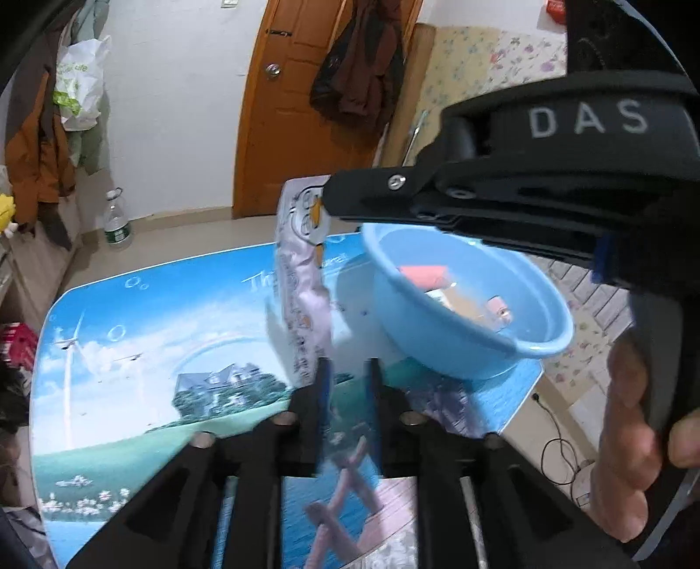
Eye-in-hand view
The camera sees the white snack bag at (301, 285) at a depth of 5 in.
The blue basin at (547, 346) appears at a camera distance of 6 in.
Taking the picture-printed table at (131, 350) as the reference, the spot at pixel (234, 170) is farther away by 43 in.
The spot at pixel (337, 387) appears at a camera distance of 9 in.
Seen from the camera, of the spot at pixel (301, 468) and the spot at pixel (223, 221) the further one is the spot at pixel (223, 221).
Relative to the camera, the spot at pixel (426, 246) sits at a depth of 14 in.
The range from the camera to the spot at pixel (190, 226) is 51 in.
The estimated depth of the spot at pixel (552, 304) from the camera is 10 in.
